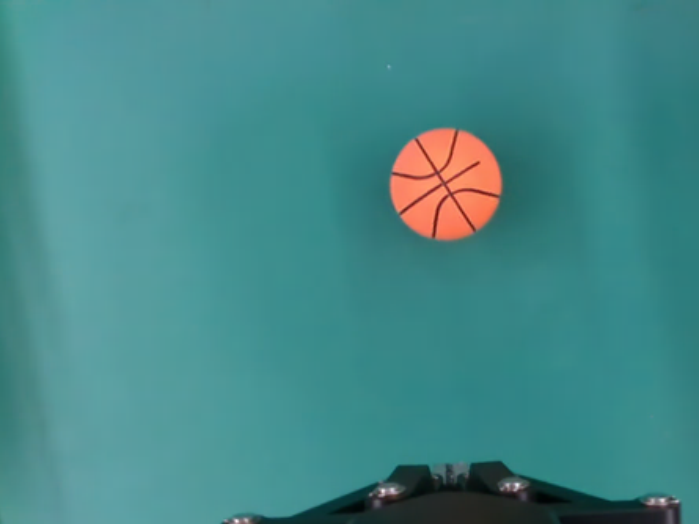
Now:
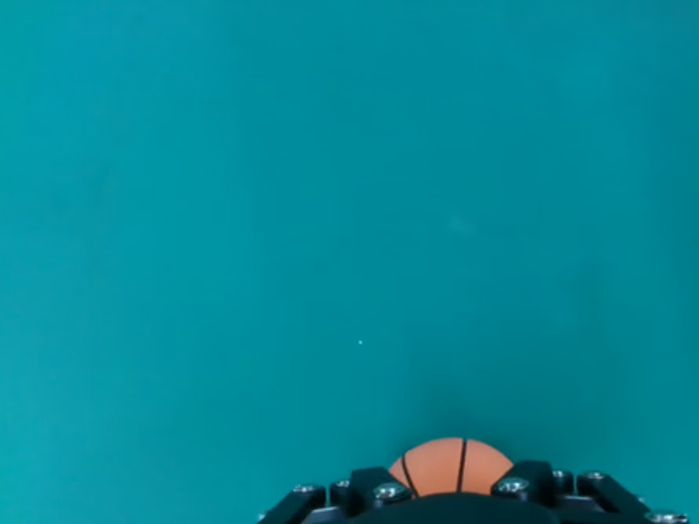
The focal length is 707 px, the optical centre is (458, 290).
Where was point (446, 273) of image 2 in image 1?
[455, 24]
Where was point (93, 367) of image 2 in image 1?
[210, 75]
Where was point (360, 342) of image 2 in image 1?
[392, 71]
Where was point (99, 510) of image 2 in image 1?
[214, 173]
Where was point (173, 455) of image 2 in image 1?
[263, 140]
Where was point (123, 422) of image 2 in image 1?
[230, 115]
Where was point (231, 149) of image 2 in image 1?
out of view
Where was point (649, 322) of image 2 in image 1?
[594, 69]
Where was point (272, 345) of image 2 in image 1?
[331, 68]
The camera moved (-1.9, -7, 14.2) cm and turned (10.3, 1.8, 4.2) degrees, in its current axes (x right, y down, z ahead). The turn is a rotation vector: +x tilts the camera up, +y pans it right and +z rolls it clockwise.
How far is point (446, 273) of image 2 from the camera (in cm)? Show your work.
Match in image 1: (455, 24)
Lens distortion: small
With the camera's turn undone = (455, 24) rotated by (-10.3, -1.8, -4.2) degrees = (419, 163)
Disparity in y = 163 − 273 = -110 px
Pixels from centre = 163 − 290 = -127 px
Depth = (focal length × move down − pixels from centre × move ahead) / disparity = (707 × (-7) − (-127) × 14.2) / (-110) = (-4949 − (-1803.4)) / (-110) = -3145.6 / (-110) = 28.6 cm
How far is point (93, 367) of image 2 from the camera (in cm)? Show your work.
Match in image 1: (210, 75)
Lens distortion: small
With the camera's turn undone = (210, 75) rotated by (-10.3, -1.8, -4.2) degrees = (184, 225)
Disparity in y = 225 − 367 = -142 px
Pixels from centre = 225 − 290 = -65 px
Depth = (focal length × move down − pixels from centre × move ahead) / disparity = (707 × (-7) − (-65) × 14.2) / (-142) = (-4949 − (-923)) / (-142) = -4026 / (-142) = 28.4 cm
